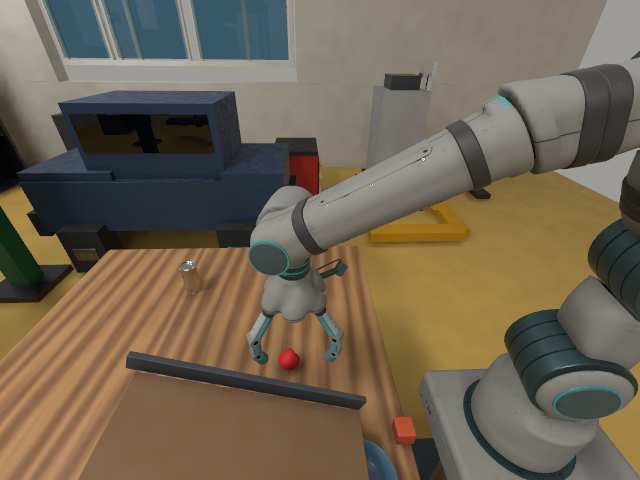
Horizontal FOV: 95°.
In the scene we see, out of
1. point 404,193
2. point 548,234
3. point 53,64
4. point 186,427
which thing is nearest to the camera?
point 404,193

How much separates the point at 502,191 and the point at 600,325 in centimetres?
391.2

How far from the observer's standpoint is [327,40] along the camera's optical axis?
3.512m

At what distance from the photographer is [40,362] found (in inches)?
26.46

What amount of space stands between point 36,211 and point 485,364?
10.103ft

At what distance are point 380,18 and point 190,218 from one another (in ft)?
10.531

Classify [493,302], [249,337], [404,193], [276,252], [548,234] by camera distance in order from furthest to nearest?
[548,234] → [493,302] → [249,337] → [276,252] → [404,193]

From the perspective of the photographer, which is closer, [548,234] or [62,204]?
[62,204]

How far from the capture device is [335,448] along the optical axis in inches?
17.28

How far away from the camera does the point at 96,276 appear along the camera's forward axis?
3.040 ft

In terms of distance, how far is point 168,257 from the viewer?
3.329 ft

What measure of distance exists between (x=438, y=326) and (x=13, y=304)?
2822 mm

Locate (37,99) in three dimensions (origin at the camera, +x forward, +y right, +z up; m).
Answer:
(3.722, -3.599, 1.790)

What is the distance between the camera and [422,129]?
2861 millimetres

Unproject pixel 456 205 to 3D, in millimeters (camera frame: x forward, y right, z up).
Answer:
(3310, 1546, 391)

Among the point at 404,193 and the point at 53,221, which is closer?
the point at 404,193

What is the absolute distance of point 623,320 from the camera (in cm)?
32.6

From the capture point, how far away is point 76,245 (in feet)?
6.861

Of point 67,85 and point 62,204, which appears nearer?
point 62,204

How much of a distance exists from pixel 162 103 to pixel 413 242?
2.185 m

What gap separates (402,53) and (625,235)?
4073mm

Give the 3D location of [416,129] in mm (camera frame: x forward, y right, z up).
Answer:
(2858, 944, 1081)

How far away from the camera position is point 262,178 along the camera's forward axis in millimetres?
1992
